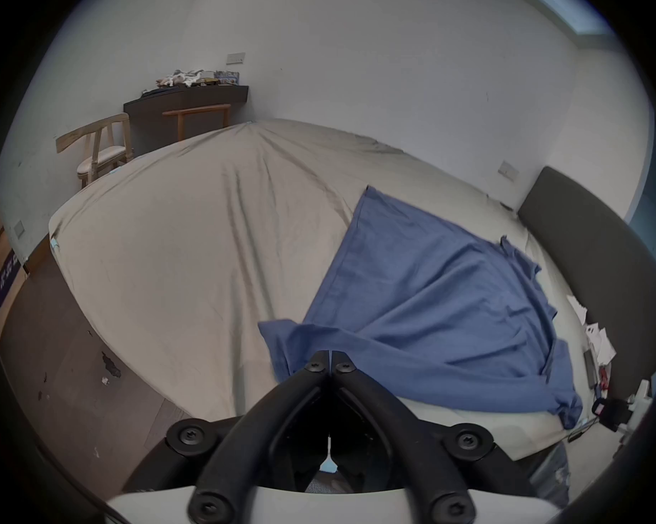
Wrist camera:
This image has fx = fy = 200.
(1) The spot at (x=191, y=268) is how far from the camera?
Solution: approximately 22.5 cm
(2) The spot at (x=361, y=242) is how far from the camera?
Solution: approximately 33.5 cm
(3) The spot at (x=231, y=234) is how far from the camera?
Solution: approximately 28.4 cm
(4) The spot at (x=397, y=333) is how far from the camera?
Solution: approximately 21.8 cm
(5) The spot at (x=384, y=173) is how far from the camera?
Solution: approximately 67.0 cm
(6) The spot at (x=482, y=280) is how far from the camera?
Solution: approximately 32.8 cm
